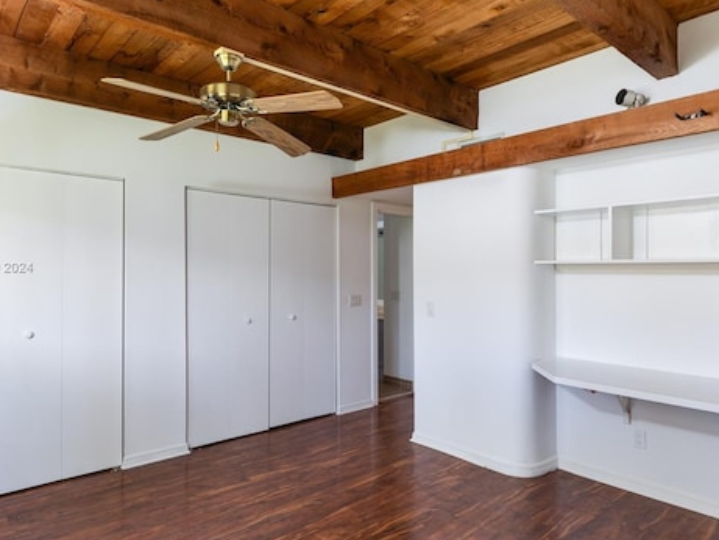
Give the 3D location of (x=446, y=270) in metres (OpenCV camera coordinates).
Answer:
(0.66, 0.01, 3.86)

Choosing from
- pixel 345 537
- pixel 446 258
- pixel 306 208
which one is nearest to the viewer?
pixel 345 537

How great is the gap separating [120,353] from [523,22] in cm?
333

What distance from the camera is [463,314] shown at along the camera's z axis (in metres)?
3.75

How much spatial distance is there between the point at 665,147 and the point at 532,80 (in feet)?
3.36

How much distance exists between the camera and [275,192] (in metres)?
4.32

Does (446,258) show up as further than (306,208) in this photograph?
No

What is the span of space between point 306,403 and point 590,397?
93.4 inches

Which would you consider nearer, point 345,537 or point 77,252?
point 345,537

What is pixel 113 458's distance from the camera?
3.40 metres

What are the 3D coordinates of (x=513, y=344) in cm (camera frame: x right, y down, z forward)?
(103, 50, 342)

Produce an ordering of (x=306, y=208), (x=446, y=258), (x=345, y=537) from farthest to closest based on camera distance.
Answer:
(x=306, y=208)
(x=446, y=258)
(x=345, y=537)

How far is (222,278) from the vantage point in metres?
4.00

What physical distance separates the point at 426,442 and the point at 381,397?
4.94 ft

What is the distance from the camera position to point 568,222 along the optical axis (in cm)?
352

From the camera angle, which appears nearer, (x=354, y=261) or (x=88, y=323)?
(x=88, y=323)

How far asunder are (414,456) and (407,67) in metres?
2.77

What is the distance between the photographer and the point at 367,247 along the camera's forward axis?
16.7 feet

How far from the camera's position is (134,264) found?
3.49m

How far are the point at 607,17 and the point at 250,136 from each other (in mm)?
2774

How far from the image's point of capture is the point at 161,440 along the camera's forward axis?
362cm

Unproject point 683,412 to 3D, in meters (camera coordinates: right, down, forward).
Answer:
(1.88, 0.83, 3.00)

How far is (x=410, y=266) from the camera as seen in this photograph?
5986 millimetres
